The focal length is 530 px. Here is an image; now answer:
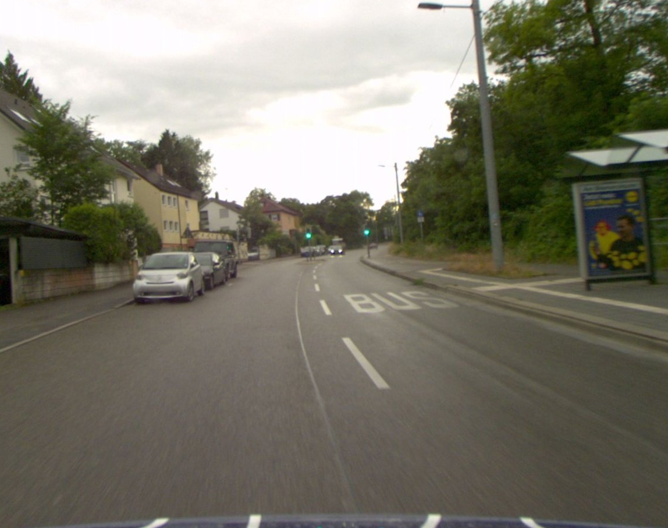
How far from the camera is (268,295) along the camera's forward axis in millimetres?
17127

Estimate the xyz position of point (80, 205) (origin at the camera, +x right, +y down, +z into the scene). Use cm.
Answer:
(-1179, -268, 2320)

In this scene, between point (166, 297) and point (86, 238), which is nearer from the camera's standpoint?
point (166, 297)

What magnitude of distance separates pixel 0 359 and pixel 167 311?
20.1 feet

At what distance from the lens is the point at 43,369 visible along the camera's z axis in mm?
7324

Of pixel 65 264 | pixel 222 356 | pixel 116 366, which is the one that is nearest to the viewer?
pixel 116 366

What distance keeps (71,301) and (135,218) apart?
8332 mm

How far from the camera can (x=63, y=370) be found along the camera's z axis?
24.0 ft

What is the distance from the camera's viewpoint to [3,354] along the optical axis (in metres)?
8.31

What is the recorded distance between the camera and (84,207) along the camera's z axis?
1996 cm

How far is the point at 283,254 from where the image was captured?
77036mm

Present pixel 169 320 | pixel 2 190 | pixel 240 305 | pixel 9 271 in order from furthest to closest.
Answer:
1. pixel 2 190
2. pixel 9 271
3. pixel 240 305
4. pixel 169 320

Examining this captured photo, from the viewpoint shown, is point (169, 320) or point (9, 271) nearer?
point (169, 320)

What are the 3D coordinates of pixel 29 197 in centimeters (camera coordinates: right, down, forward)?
(-1403, -308, 2266)

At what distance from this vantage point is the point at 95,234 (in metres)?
19.5

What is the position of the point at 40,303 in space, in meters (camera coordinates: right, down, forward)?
(-9.00, 1.21, 15.18)

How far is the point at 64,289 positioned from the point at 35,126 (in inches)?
404

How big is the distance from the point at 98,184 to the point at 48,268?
7736 mm

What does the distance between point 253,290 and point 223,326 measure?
8268mm

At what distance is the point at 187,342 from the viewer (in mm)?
9273

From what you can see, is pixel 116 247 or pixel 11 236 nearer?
pixel 11 236

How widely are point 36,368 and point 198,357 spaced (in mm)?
2414

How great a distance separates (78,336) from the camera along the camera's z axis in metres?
10.1
